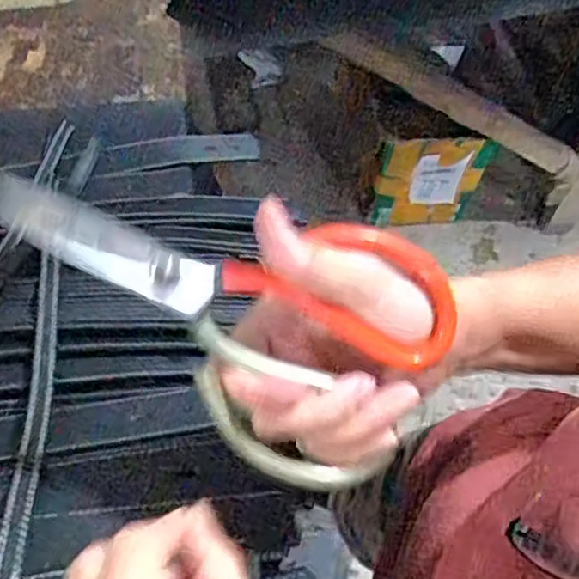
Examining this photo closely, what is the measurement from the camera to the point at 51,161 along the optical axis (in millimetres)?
604

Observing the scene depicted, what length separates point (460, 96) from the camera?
1.173 meters

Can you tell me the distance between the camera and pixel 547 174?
1.454 metres

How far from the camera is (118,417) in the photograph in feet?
1.310

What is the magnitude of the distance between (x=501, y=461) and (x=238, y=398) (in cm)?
18.8

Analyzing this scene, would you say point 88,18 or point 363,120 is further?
point 363,120

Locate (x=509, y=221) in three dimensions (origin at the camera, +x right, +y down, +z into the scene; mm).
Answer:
(522, -163, 1584)

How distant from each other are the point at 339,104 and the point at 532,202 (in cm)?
57.4

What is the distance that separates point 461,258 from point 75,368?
4.077 feet

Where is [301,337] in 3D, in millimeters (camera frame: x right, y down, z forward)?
(5, 21, 296)

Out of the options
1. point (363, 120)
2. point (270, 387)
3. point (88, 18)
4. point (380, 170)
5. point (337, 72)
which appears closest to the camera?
point (270, 387)

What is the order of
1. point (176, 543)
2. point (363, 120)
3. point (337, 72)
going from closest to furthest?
point (176, 543) → point (337, 72) → point (363, 120)

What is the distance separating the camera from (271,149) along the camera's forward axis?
1439mm

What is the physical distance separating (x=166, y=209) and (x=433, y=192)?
0.990 meters

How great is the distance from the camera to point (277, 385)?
279mm

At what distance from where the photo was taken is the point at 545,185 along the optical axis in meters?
1.512

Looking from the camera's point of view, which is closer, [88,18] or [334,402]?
[334,402]

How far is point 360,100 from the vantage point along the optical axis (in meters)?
1.205

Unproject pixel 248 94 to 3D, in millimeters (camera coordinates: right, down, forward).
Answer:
(-91, -435, 1458)

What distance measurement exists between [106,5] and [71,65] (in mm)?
93

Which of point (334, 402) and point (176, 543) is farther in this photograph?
point (334, 402)

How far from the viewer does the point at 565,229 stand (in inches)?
64.43
